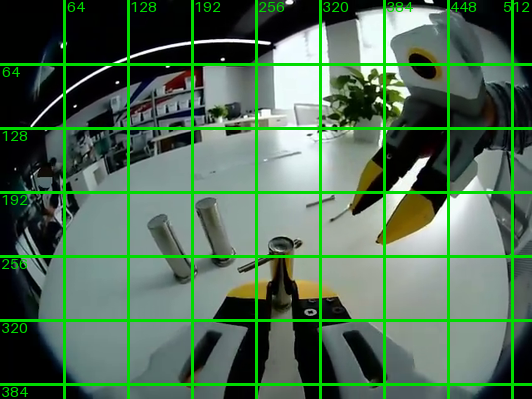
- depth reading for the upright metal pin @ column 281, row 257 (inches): 3.5
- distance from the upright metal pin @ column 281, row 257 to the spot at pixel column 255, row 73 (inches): 220.1
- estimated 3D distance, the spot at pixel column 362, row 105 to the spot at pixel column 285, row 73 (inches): 147.9
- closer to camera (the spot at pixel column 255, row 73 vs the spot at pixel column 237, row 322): spot at pixel column 237, row 322
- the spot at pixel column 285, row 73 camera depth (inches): 129.3
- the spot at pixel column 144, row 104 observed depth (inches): 125.8
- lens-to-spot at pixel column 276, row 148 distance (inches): 22.1
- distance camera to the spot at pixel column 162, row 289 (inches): 5.0
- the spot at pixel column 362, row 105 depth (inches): 23.0
